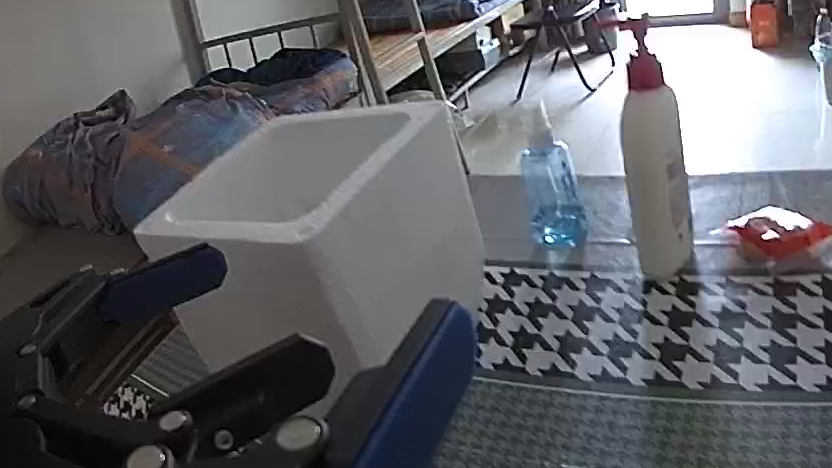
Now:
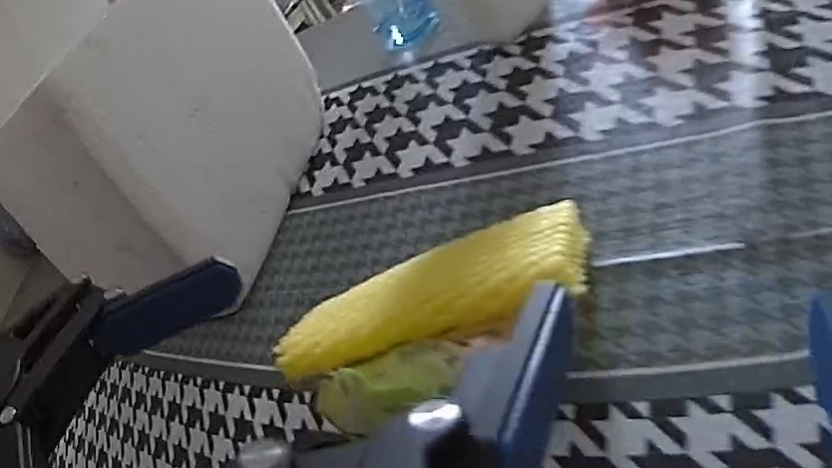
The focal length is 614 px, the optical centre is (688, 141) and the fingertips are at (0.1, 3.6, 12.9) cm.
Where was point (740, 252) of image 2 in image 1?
out of view
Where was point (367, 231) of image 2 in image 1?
[553, 418]
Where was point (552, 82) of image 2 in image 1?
[710, 331]
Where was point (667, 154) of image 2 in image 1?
[809, 413]
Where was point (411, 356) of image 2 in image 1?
out of view
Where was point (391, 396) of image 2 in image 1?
out of view
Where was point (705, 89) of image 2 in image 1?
out of view
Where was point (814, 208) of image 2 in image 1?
out of view
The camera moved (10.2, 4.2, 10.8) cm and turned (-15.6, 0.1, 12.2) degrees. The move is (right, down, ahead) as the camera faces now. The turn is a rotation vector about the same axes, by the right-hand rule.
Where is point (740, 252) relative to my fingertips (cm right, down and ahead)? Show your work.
In image 1: out of view, so can't triangulate
Depth ≈ 20.4 cm
Right of the camera = (x − centre x) × depth ÷ focal length = (740 − 688) × 20.4 ÷ 614 = 1.7 cm
Down from the camera = (y − centre y) × depth ÷ focal length = (252 − 141) × 20.4 ÷ 614 = 3.7 cm
From the fingertips = (right, down, depth) − fingertips = (1.7, 3.7, 20.4) − (0.1, 3.6, 12.9) = (1.6, 0.1, 7.5) cm
Between the fingers? no
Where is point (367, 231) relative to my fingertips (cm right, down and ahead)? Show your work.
In image 1: (553, 418)
Lens distortion: too large to triangulate
Depth ≈ 27.1 cm
Right of the camera ≈ -15.9 cm
Down from the camera ≈ 4.4 cm
From the fingertips = (right, down, depth) − fingertips = (-15.9, 4.4, 27.1) − (0.1, 3.6, 12.9) = (-16.0, 0.8, 14.2) cm
Between the fingers? no
